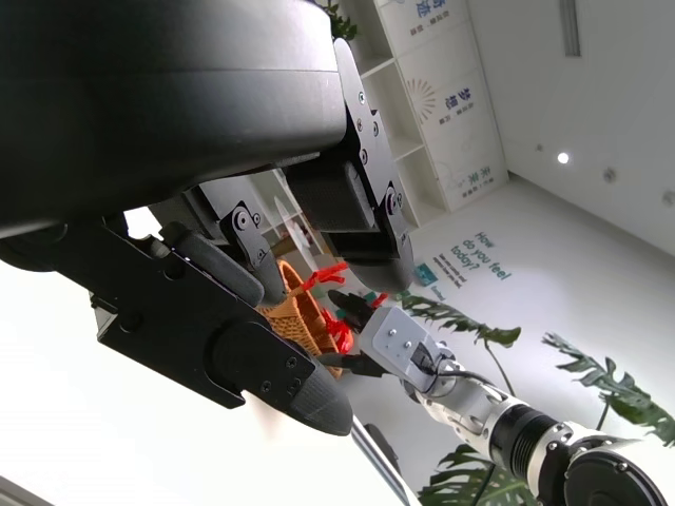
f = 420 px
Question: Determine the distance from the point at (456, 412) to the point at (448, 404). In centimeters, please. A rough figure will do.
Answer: Approximately 1 cm.

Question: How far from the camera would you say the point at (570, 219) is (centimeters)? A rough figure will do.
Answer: Approximately 363 cm.

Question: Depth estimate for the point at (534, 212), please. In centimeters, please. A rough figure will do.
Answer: Approximately 390 cm.

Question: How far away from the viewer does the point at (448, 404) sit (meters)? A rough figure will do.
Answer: Approximately 0.43 m.

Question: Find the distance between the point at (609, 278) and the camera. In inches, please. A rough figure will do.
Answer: Approximately 120 in.

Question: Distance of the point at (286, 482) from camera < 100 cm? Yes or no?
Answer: Yes.

